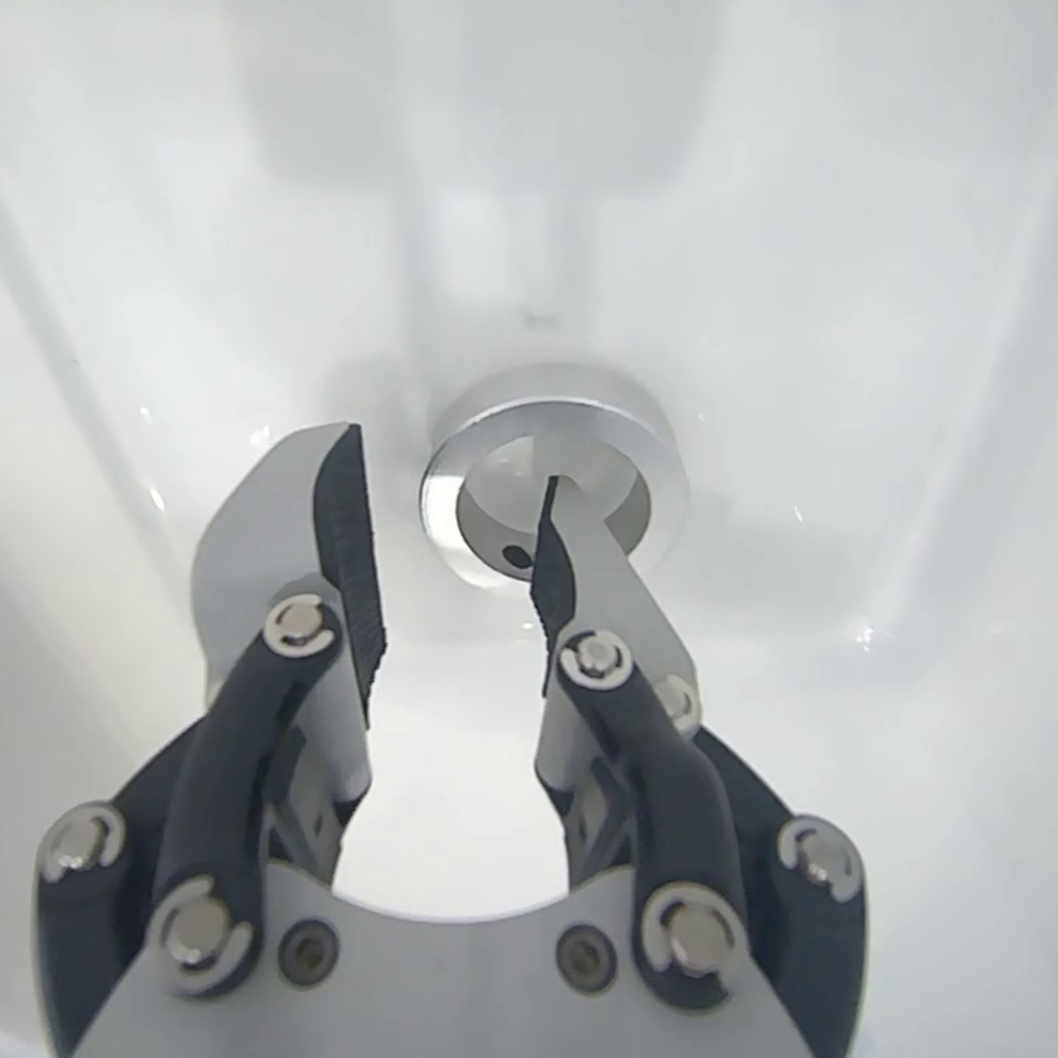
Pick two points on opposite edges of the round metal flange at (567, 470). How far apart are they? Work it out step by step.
Physical size ≈ 4.9 cm
Edges: (422, 490), (678, 455)
Apparent size = √((678 - 422)² + (490 - 455)²) = 258 px
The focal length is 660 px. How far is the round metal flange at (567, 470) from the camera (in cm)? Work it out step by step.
Depth = focal length · physical size / apparent size = 660 · 4.9 / 258 = 12.5 cm
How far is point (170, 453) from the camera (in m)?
0.144
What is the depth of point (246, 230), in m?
0.113
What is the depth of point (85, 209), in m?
0.114
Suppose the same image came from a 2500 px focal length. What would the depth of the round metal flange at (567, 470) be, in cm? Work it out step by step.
Depth = focal length · physical size / apparent size = 2500 · 4.9 / 258 = 47.5 cm
